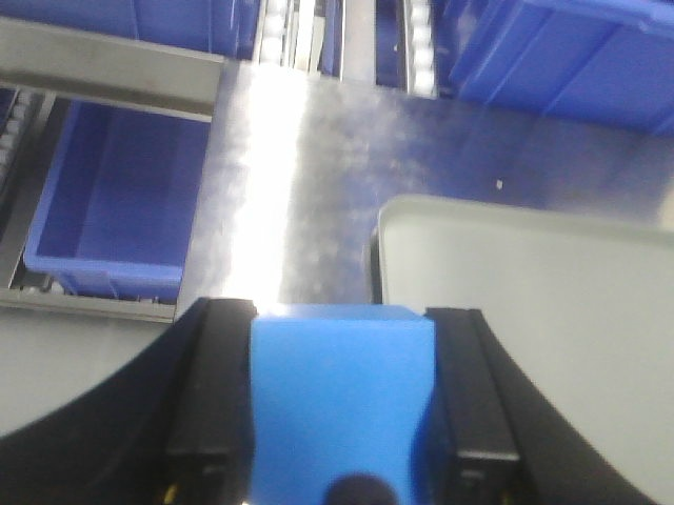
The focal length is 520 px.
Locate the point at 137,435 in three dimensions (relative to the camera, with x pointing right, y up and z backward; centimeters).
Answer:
(-2.5, -2.7, -7.0)

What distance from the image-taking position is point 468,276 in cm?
39.3

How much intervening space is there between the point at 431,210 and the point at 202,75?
263mm

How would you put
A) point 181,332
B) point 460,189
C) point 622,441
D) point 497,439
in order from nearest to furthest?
point 497,439 < point 181,332 < point 622,441 < point 460,189

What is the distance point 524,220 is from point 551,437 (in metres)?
0.376

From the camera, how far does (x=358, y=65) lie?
20.34 inches

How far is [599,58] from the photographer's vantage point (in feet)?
1.602

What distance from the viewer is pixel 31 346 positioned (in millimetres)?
1035

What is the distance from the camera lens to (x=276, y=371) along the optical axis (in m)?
0.096

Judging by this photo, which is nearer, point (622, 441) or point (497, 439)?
point (497, 439)

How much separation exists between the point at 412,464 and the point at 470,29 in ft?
1.609

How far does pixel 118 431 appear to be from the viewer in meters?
0.071

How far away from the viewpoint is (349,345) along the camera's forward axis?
9.7 cm

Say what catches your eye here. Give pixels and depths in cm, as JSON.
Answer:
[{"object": "blue block", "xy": [342, 410], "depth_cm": 9.4}]

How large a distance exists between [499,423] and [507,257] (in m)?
0.351

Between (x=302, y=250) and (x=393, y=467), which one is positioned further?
(x=302, y=250)

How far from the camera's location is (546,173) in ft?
1.608

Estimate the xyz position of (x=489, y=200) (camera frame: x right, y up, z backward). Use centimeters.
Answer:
(14.2, 2.6, -45.3)
